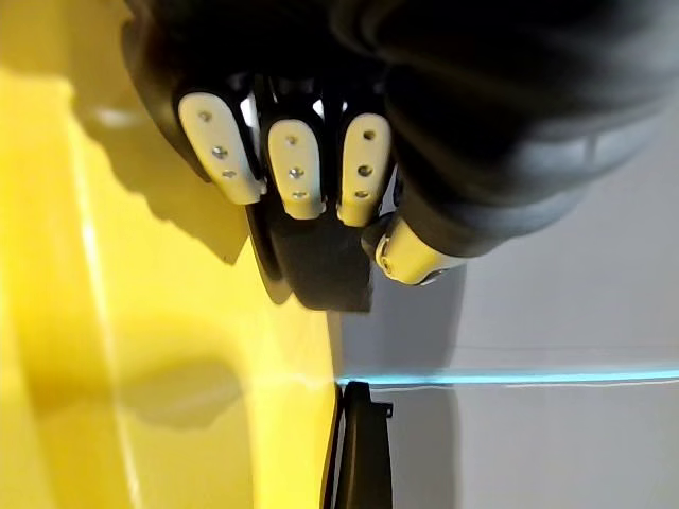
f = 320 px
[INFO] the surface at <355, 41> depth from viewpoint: 6.4 cm
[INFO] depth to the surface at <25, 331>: 9.0 cm
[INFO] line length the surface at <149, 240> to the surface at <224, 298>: 3.6 cm
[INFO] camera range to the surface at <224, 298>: 11.5 cm
